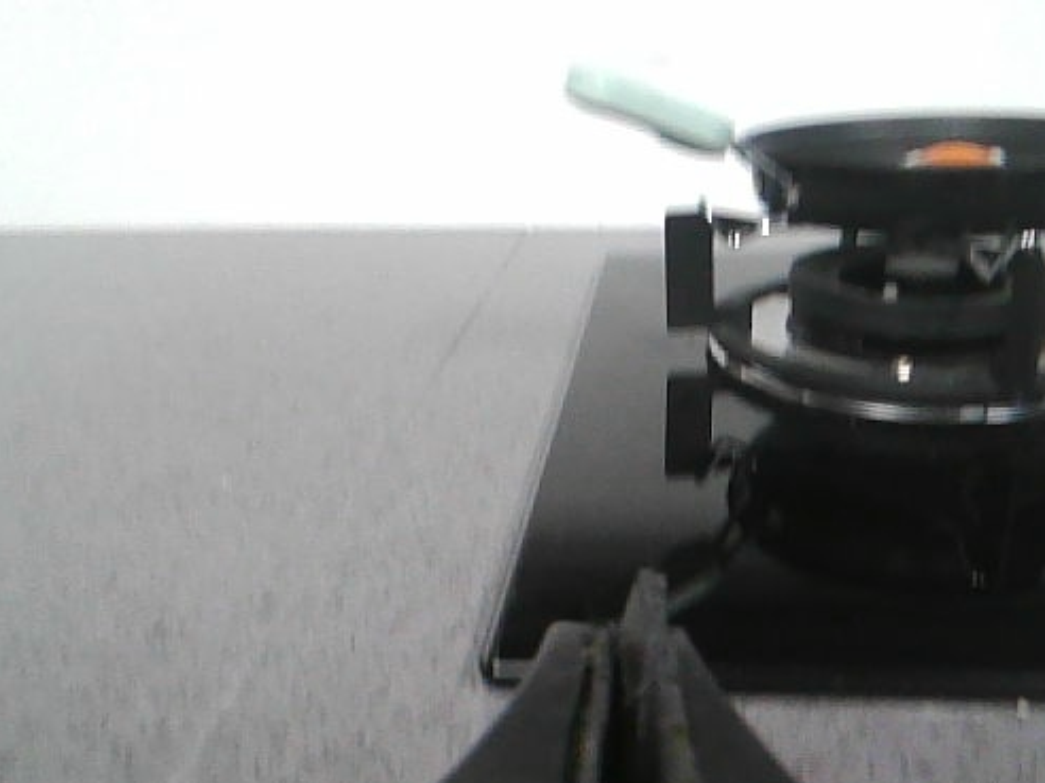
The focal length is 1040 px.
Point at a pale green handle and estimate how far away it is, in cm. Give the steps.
Position in the image: (606, 90)
Endpoints: (568, 75), (731, 141)
Span in pixels = sqrt((731 - 568)**2 + (141 - 75)**2) = 176 px
Physical span ~ 6.4 cm
Depth = focal length * physical span / span in pixels = 1040 * 6.4 / 176 = 37.8 cm
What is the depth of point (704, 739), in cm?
9.1
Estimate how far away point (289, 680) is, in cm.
25.4
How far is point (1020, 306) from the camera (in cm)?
38.7
